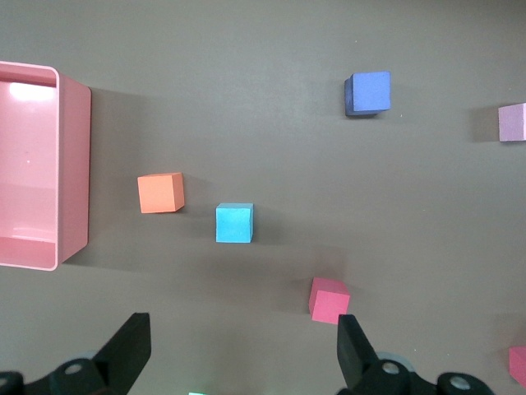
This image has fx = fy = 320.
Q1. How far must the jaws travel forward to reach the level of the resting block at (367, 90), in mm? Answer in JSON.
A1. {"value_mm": 360}

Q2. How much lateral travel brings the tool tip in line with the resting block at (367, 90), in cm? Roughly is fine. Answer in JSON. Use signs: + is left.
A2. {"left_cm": -17}

